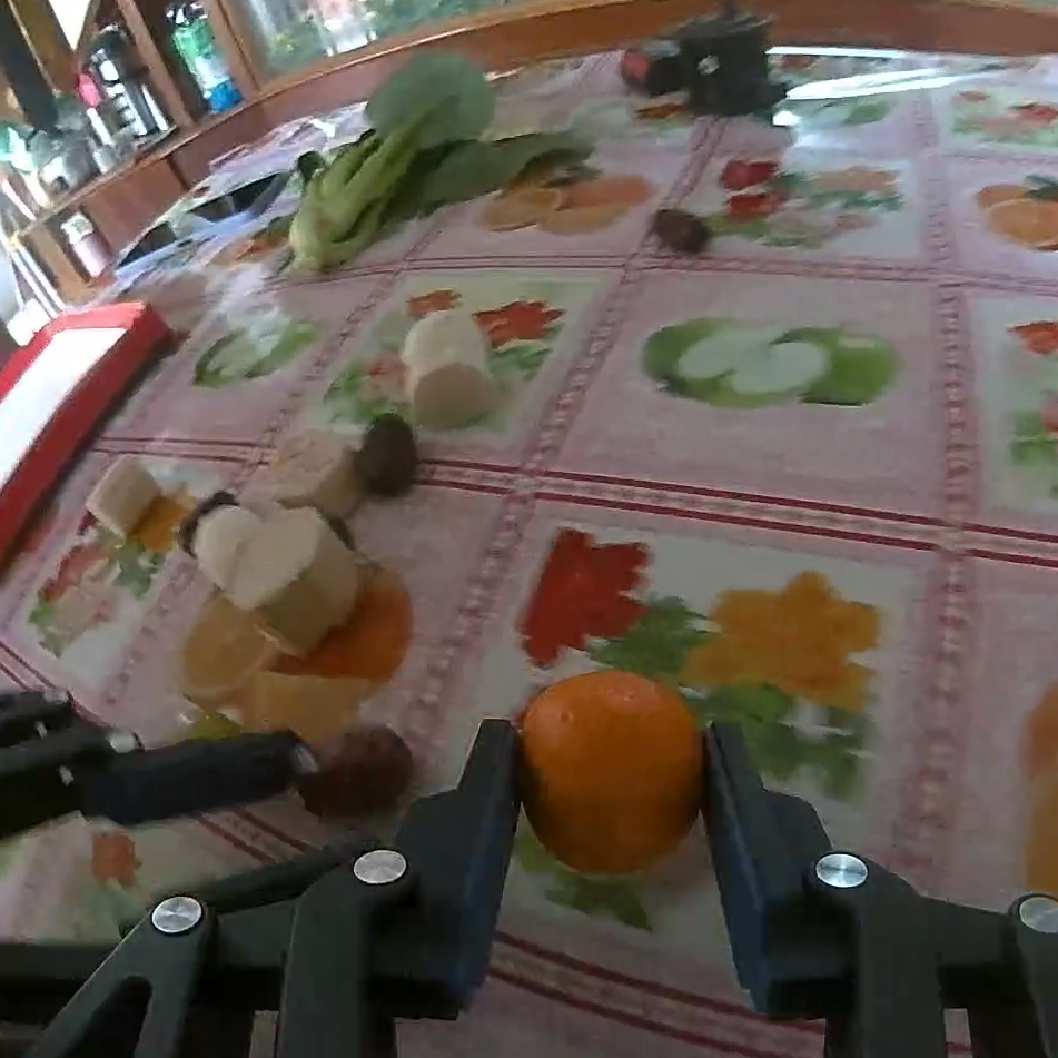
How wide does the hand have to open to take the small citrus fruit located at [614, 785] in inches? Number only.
1.1

